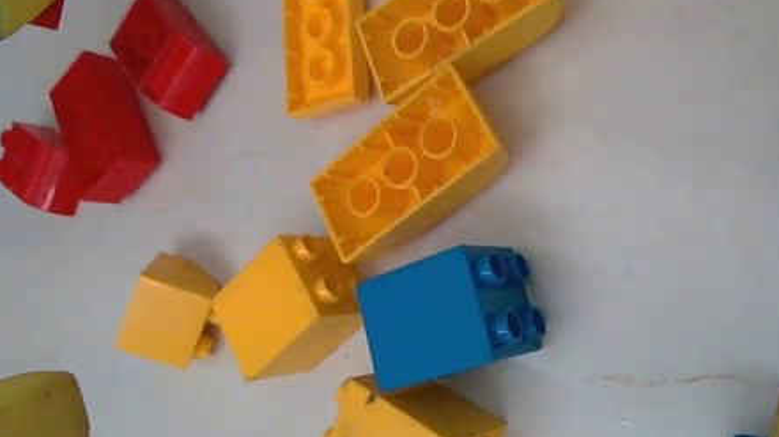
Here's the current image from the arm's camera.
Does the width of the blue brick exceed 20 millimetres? yes
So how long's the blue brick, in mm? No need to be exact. approximately 48 millimetres
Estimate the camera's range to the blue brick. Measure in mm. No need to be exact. approximately 187 millimetres
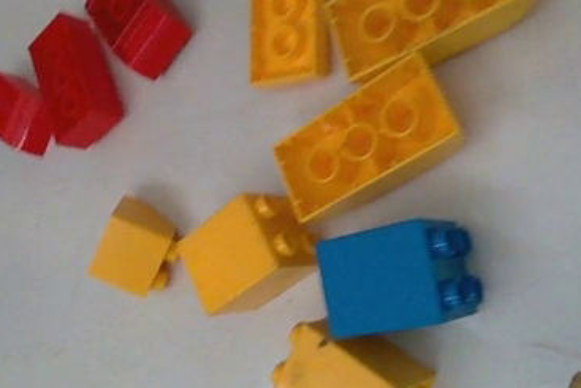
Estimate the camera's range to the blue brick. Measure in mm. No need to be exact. approximately 189 millimetres
